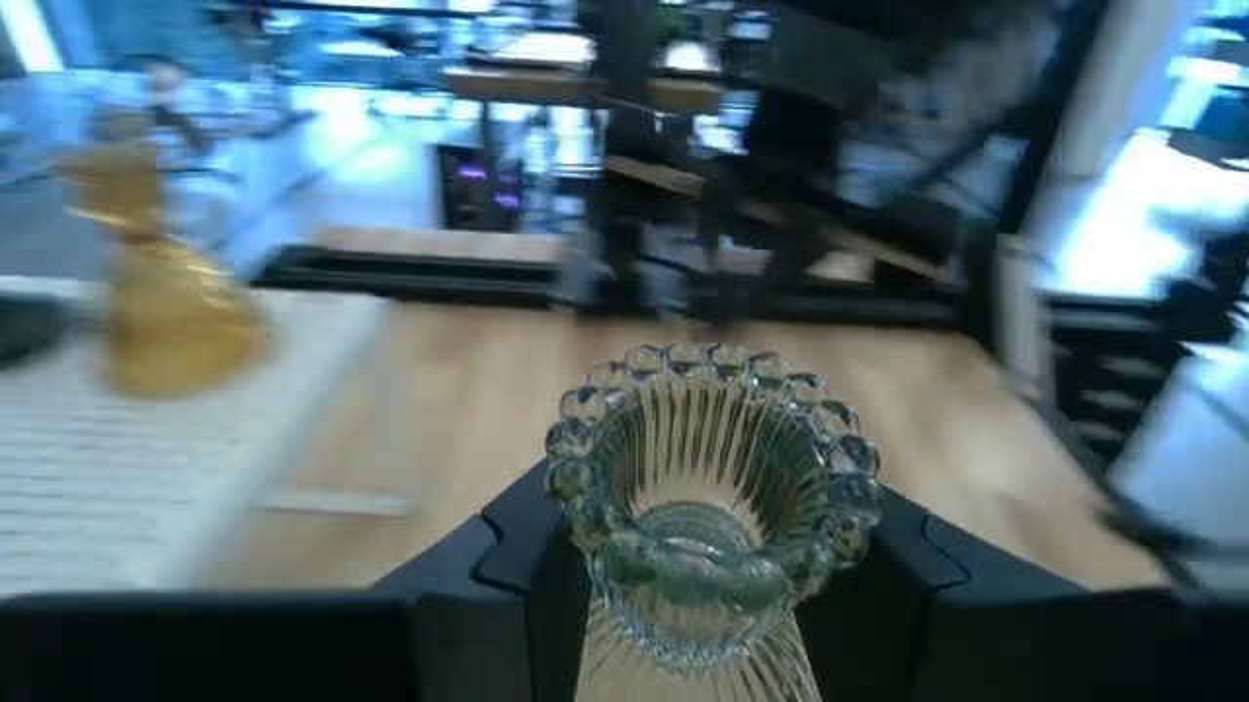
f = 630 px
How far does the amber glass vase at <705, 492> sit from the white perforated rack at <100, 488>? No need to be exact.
9 inches
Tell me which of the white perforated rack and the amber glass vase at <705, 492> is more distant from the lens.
The white perforated rack
